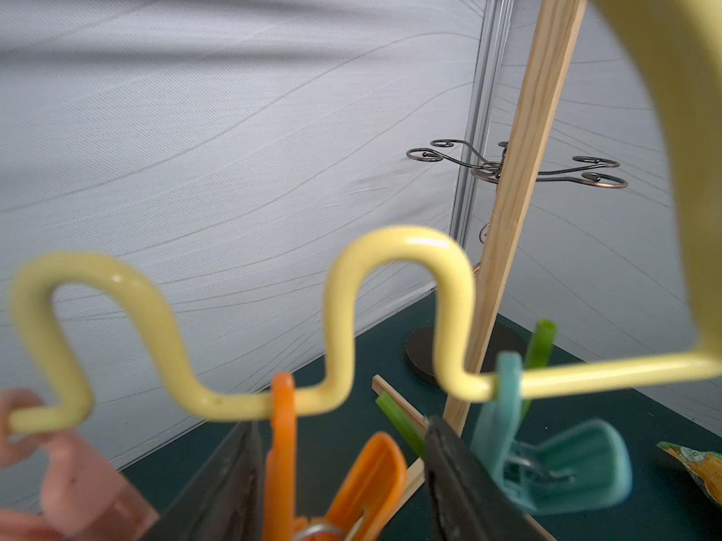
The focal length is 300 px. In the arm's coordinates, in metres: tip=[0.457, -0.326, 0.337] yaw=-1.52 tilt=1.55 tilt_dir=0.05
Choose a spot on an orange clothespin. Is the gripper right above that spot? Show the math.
Orange clothespin: at (283, 435)
Where the gripper would land: (344, 433)
Gap right in the image ≈ -0.015 m
Gap up in the image ≈ -0.009 m
Image right, in the arm's axes = (cos(yaw), sin(yaw)) = (cos(-1.52), sin(-1.52)) = (0.051, -0.999)
Image up, in the arm's axes = (-sin(yaw), cos(yaw)) = (0.999, 0.051)
Move = gap right × image right + gap up × image up = -0.015 × (0.051, -0.999) + (-0.009) × (0.999, 0.051) = (-0.010, 0.015) m
Goal = tip + move = (0.457, -0.326) + (-0.010, 0.015) = (0.447, -0.311) m
Length of the move = √((-0.010)² + 0.015²) = 0.018 m
Lined up (within 0.02 m)? 0.018 < 0.02, so yes
